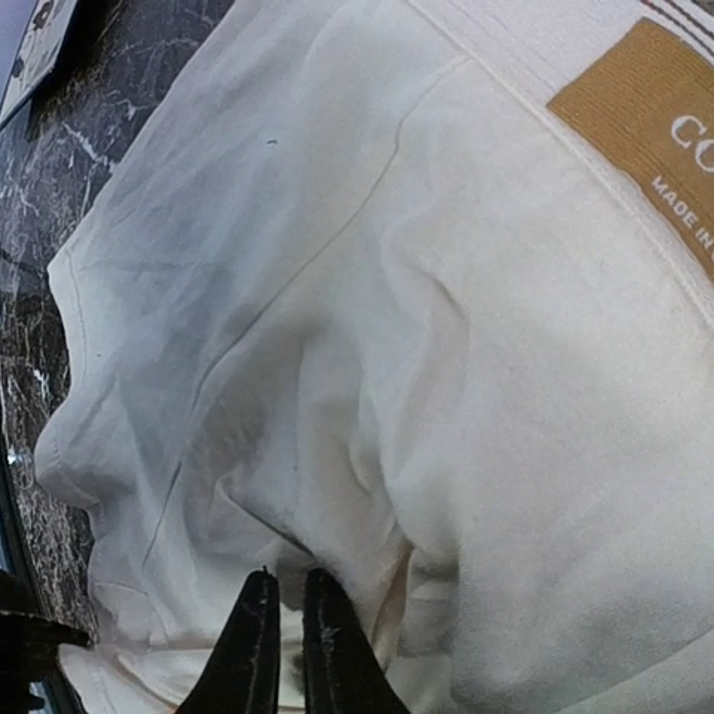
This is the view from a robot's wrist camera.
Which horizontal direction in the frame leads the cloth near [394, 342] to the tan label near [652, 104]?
Right
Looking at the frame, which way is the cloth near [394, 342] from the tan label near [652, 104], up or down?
Down
